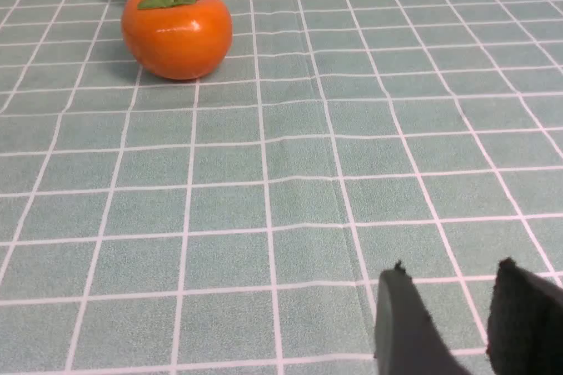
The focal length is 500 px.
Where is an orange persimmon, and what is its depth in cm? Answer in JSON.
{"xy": [175, 20], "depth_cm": 36.9}
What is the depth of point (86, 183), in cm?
33.5
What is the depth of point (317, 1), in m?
0.520
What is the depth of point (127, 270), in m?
0.282
